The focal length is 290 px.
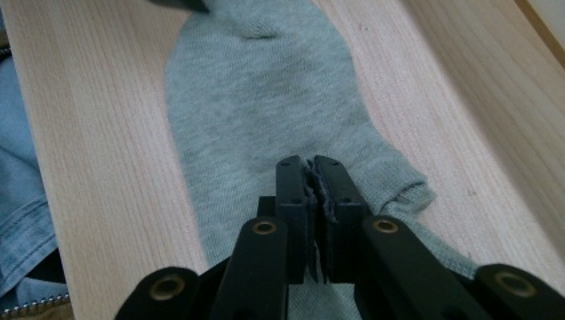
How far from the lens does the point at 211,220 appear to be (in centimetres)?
10.4

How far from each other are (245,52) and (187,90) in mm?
34

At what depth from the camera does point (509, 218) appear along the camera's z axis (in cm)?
10.7

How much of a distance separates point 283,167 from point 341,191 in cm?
2.0

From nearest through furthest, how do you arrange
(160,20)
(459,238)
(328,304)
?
(328,304) → (459,238) → (160,20)

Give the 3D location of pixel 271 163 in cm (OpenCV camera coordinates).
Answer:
(-0.4, 0.1, 10.0)

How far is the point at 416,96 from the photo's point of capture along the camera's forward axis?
0.388ft

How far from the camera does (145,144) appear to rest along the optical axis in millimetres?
122

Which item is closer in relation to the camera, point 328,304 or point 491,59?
point 328,304

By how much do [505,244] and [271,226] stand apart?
0.311ft

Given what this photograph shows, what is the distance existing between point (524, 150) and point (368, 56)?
0.07 metres

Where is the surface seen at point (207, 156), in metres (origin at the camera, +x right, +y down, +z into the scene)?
(-0.030, -0.001, 0.117)

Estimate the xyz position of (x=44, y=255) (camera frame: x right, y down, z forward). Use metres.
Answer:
(-0.136, 0.055, 0.164)

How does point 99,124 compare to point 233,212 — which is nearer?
point 233,212

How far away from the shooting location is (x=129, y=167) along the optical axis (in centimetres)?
12.0

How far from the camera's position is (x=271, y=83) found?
104 mm

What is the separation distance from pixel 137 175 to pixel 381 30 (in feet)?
0.40

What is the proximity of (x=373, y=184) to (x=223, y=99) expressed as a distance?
6.2cm

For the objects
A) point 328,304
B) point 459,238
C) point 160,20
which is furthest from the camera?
point 160,20

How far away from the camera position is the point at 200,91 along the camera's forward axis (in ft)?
0.39

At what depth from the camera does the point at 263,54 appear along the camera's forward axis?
0.348 ft

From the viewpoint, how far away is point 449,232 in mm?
107

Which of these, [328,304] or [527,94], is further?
[527,94]
